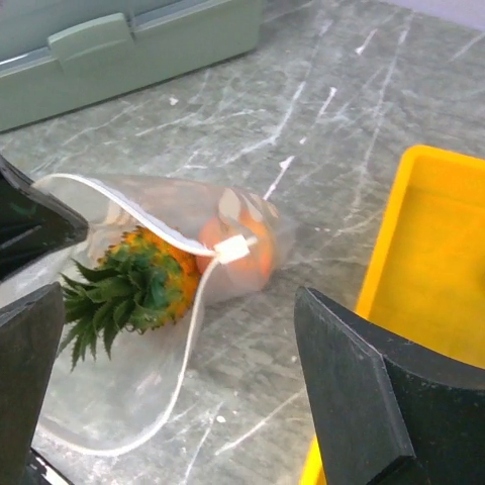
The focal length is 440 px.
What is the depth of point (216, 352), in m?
0.460
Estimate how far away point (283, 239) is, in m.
0.493
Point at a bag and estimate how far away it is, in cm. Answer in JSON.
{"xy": [111, 396], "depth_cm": 46.1}
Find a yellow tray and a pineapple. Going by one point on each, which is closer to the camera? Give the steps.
Yellow tray: pixel (478, 212), depth ≈ 46.6 cm
Pineapple: pixel (132, 297), depth ≈ 36.6 cm
Comparison: 36.6 < 46.6
Closer: pineapple
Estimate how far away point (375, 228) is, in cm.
48.1
